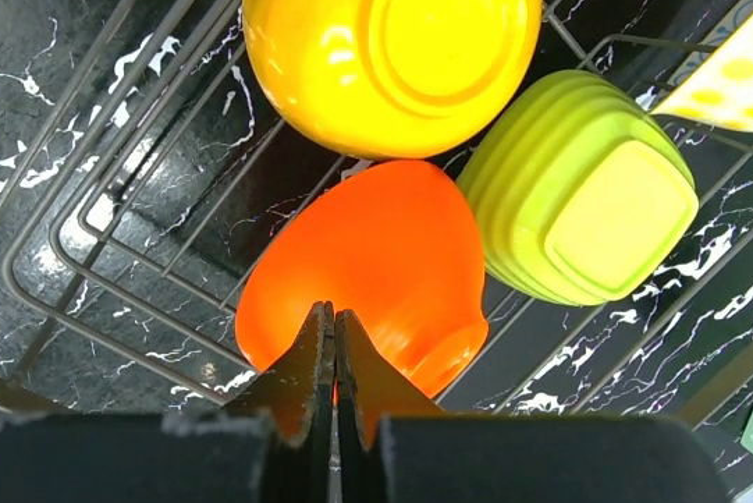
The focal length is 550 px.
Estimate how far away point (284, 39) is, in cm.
18.2
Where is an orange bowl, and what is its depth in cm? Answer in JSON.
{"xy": [386, 245], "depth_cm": 18.5}
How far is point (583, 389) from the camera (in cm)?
36.8
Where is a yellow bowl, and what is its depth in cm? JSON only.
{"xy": [393, 20], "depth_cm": 16.5}
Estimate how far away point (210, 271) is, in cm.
26.8
